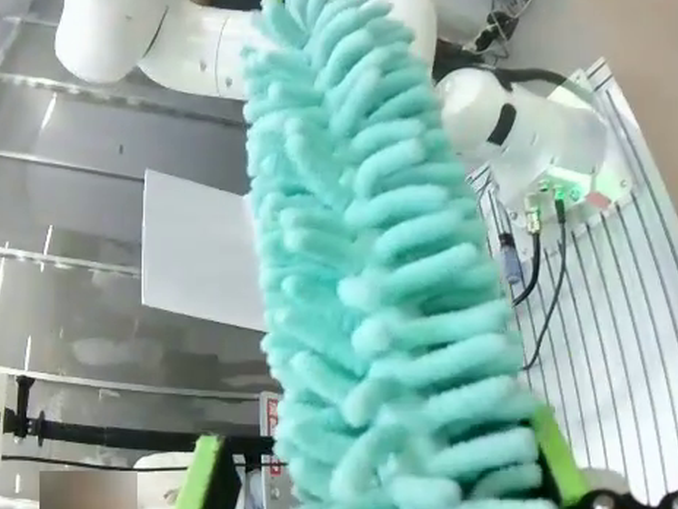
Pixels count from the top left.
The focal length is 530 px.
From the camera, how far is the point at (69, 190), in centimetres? 281.4 cm
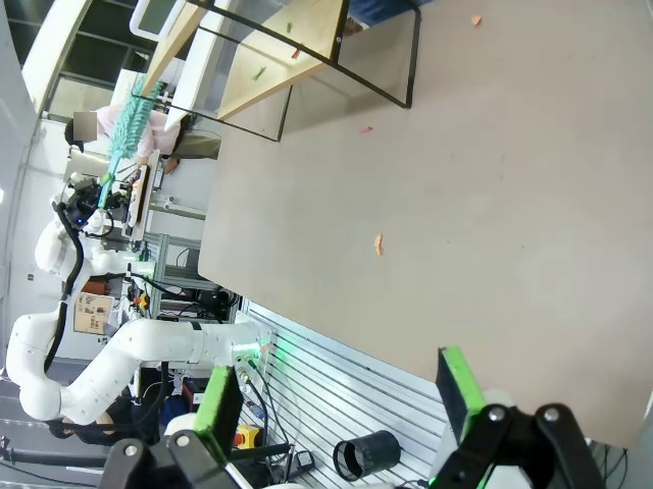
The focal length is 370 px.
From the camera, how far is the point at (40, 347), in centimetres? 65.1 cm
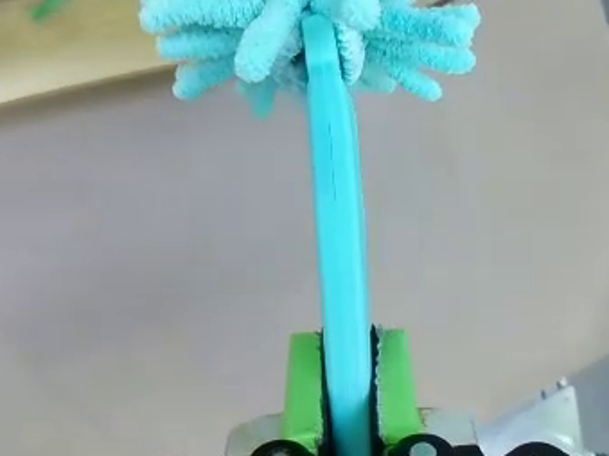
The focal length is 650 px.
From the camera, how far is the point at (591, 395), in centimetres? 202.6 cm
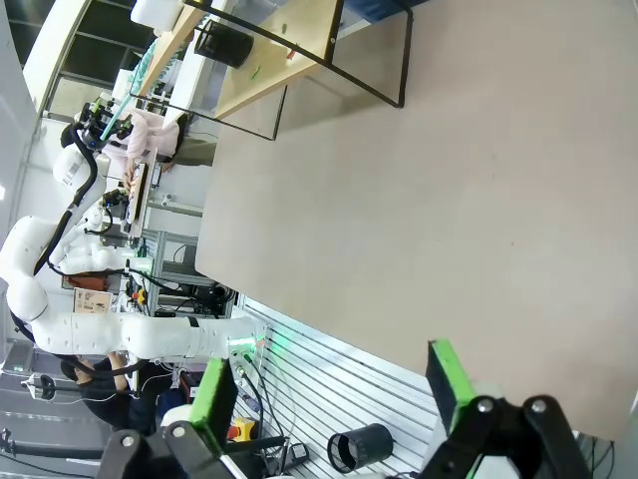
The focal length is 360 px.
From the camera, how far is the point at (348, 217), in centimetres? 59.4 cm
